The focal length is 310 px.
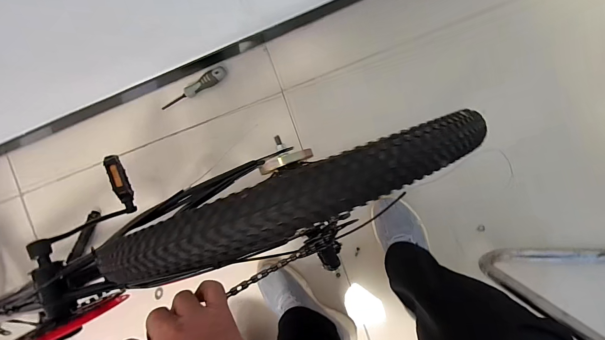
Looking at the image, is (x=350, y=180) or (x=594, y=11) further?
(x=594, y=11)

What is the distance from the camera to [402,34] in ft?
2.749

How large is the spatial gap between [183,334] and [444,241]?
625mm

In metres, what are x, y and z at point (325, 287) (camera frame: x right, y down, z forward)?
(0.055, 0.287, 0.754)

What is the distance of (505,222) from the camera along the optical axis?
760mm

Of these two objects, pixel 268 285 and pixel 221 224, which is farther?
pixel 268 285

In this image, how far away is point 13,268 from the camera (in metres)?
0.926

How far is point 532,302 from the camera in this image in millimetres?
472

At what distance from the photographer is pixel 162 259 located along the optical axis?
0.793ft

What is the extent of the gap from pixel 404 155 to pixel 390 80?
699mm

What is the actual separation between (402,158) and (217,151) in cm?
64.1

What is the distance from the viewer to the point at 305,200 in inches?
8.65

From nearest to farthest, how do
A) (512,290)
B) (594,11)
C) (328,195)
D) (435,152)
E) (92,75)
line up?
(328,195) → (435,152) → (512,290) → (594,11) → (92,75)

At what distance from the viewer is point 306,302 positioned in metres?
0.702

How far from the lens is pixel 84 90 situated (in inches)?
34.24

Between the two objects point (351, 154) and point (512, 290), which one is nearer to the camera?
point (351, 154)

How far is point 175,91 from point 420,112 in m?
0.657

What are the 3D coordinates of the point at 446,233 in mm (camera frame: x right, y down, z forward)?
(333, 147, 714)

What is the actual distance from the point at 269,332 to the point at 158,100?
0.661 m

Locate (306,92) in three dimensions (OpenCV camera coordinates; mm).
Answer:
(11, -192, 762)

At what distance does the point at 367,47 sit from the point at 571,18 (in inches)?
17.77

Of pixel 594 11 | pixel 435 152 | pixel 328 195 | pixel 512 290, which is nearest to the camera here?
pixel 328 195

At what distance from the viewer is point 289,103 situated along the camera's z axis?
751mm
